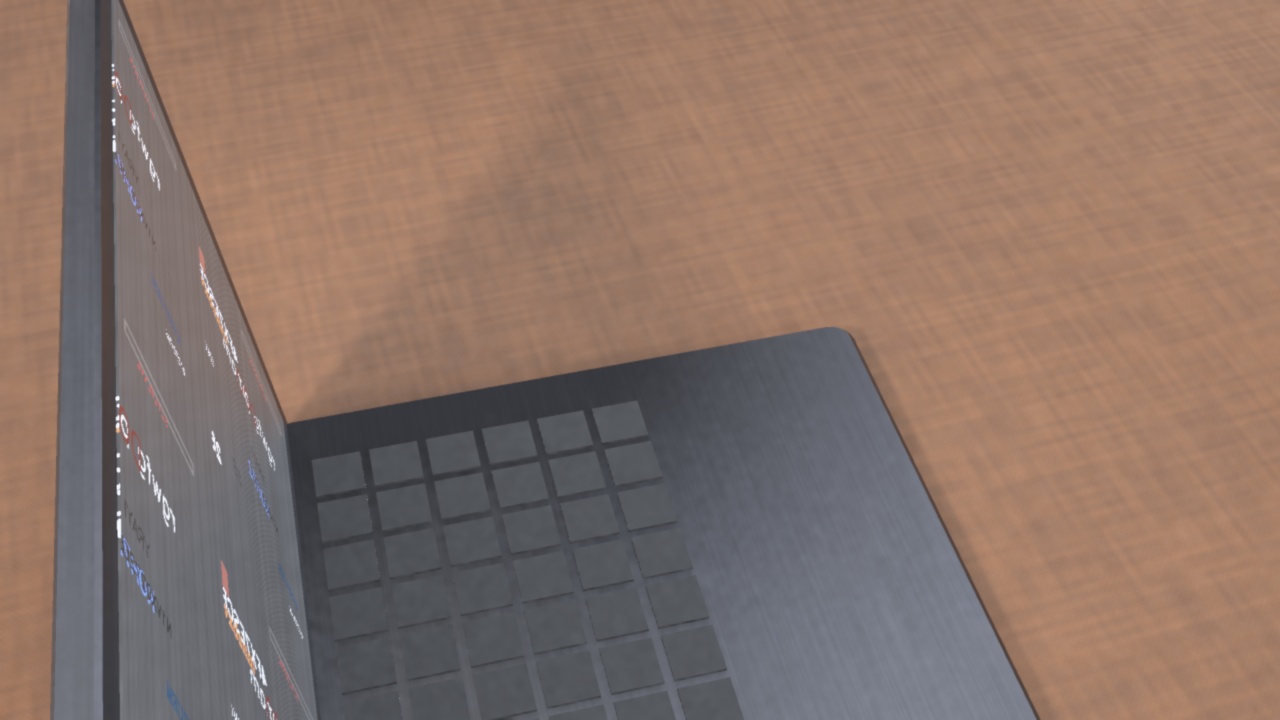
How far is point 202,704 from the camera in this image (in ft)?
0.980

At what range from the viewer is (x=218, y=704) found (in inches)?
12.31

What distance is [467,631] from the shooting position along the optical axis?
1.521 ft

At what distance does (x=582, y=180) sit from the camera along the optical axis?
0.634m

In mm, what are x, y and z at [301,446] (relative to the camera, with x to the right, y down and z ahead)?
(-113, 29, 517)

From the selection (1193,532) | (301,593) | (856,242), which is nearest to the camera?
(301,593)

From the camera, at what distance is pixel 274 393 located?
51.2 centimetres

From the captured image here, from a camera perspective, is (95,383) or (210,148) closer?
(95,383)

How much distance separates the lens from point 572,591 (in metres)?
0.474

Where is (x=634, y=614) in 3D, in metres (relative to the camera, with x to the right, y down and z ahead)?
(-0.002, 0.077, 0.468)

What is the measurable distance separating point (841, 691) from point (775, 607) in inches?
1.35

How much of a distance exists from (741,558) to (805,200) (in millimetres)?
193

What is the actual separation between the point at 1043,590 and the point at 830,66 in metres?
0.289

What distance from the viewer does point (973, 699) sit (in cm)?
44.8

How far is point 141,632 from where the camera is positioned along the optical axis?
26.6cm

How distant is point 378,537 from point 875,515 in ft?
0.521

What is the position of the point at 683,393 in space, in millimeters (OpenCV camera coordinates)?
(15, 12, 533)

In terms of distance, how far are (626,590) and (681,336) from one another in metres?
0.126

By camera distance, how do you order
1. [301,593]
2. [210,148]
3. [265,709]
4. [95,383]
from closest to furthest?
[95,383] < [265,709] < [301,593] < [210,148]

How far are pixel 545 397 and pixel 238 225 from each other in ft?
0.544

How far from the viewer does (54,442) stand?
0.535 m

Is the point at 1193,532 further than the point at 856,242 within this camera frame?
No
